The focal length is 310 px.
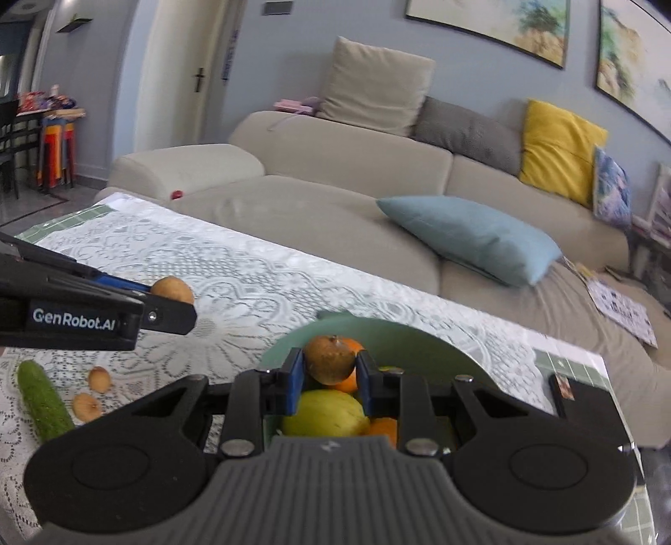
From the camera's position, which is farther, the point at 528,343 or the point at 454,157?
the point at 454,157

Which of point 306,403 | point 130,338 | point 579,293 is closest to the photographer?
point 130,338

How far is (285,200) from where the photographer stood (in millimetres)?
832

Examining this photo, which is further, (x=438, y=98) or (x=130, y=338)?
(x=438, y=98)

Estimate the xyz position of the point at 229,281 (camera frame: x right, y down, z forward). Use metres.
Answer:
(-0.147, -0.002, 0.442)

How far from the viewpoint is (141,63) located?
160.6 centimetres

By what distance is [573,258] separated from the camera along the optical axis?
1038mm

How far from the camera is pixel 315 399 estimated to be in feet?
0.718

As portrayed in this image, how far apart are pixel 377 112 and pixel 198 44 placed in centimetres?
223.4

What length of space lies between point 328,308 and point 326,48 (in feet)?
4.630

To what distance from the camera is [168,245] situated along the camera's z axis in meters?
0.503

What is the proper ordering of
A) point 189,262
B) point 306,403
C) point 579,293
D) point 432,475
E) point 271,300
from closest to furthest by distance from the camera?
1. point 432,475
2. point 306,403
3. point 271,300
4. point 189,262
5. point 579,293

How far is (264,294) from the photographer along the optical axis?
0.434 metres

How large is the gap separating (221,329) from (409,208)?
0.574 meters

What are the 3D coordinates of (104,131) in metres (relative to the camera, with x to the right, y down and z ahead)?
(-1.752, -1.172, 1.745)

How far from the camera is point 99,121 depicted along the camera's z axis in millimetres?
1718

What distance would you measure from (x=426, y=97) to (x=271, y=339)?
1.302 m

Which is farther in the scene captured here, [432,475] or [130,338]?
[130,338]

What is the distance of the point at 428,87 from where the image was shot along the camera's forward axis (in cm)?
115.2

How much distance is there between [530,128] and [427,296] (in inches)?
43.43

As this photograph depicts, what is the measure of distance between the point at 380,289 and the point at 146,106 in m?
2.549

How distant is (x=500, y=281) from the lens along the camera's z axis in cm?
64.3

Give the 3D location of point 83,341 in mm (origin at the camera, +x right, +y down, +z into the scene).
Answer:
(-76, 18, 73)
